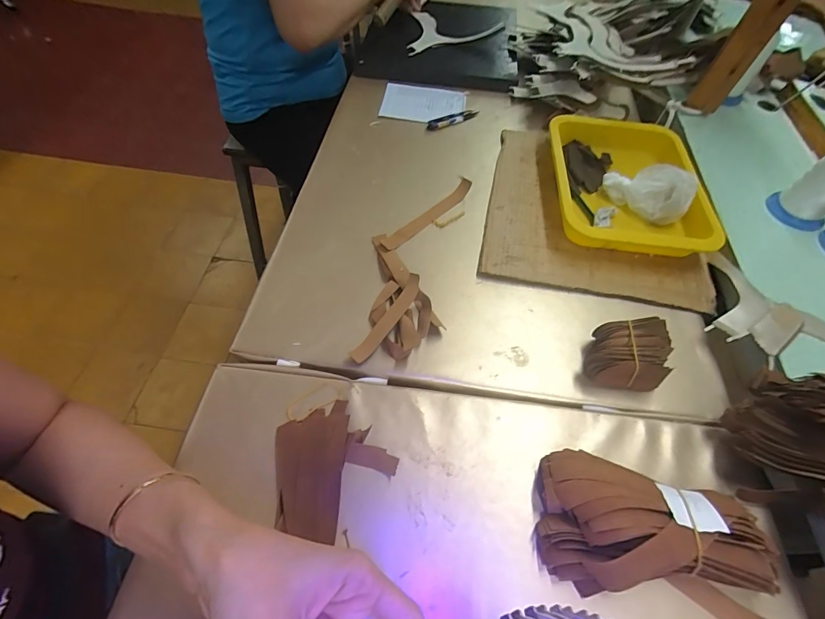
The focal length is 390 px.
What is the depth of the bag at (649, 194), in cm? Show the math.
Edges: (600, 187), (698, 187)
True span ≈ 13.0 cm
Span in the image = 698 − 600 = 98 px
Depth = focal length × true span ÷ span in the image = 390 × 13.0 ÷ 98 = 51.7 cm
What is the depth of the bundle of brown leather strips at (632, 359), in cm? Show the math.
Edges: (582, 351), (672, 350)
True span ≈ 9.1 cm
Span in the image = √((672 − 582)² + (351 − 350)²) = 90 px
Depth = focal length × true span ÷ span in the image = 390 × 9.1 ÷ 90 = 39.4 cm
